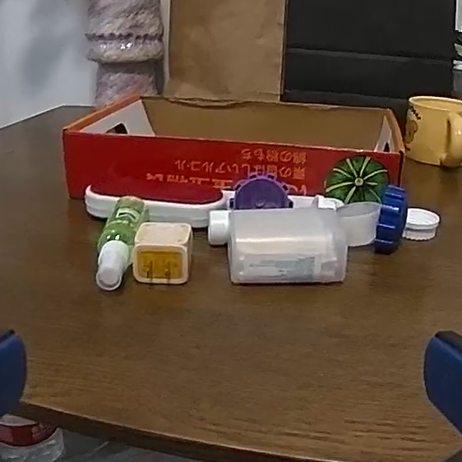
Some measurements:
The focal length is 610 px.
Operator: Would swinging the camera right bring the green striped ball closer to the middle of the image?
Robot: yes
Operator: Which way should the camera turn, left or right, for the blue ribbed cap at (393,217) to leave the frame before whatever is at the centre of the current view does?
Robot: left
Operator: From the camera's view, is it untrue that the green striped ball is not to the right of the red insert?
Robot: yes
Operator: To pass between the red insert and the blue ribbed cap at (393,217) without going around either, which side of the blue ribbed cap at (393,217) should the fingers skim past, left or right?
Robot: left
